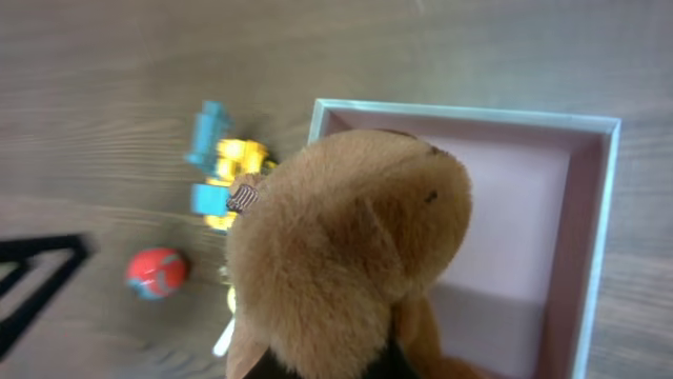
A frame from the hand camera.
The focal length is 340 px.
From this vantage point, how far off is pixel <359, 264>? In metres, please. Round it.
0.08
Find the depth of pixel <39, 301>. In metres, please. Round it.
0.18
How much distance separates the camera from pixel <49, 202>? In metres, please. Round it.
0.51
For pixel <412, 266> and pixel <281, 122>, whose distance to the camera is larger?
pixel <281, 122>
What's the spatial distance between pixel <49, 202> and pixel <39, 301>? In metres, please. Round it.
0.43
